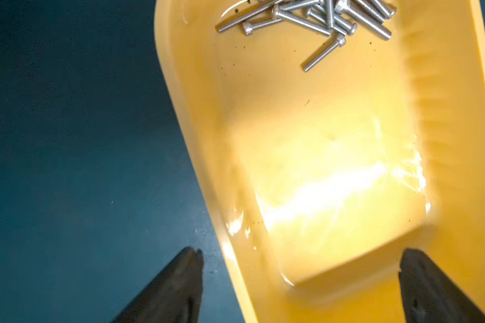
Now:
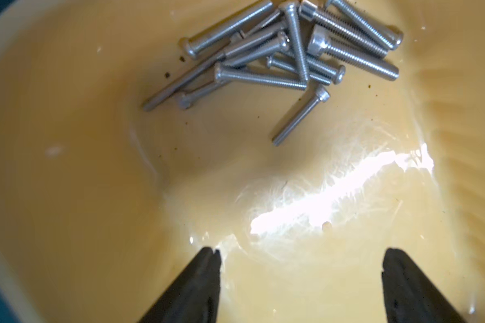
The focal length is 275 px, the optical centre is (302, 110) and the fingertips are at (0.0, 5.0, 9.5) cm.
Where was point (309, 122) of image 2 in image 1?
[329, 59]
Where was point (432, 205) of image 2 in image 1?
[406, 136]
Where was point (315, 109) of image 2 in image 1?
[334, 50]
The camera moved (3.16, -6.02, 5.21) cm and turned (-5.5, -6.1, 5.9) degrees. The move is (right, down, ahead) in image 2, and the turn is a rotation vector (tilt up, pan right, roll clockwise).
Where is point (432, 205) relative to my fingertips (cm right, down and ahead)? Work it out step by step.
In image 1: (406, 136)
Lens distortion: small
With the camera's turn undone = (406, 136) rotated by (5.5, 6.1, -5.9) degrees = (442, 97)
Disparity in y = 97 - 205 = -108 px
Pixels from centre = 97 - 110 = -13 px
Depth = (focal length * move down - pixels from centre * move ahead) / disparity = (275 * (-6.02) - (-13) * 5.21) / (-108) = (-1655.5 - (-67.73)) / (-108) = -1587.77 / (-108) = 14.7 cm
Right of the camera: about 6.9 cm
Down from the camera: about 4.8 cm
From the fingertips = (right, down, depth) - fingertips = (6.9, 4.8, 14.7) - (0.0, 5.0, 9.5) = (6.9, -0.2, 5.2) cm
Between the fingers? no
